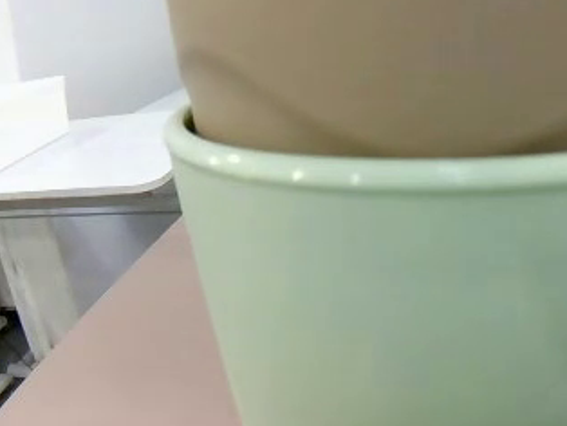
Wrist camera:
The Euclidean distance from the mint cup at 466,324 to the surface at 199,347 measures 54.4 cm.
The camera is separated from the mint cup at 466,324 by 6.0 cm.
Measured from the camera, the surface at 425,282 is 5.9 cm away.
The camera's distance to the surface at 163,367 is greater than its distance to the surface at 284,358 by 48.9 cm.
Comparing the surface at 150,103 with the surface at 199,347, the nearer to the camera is the surface at 199,347.
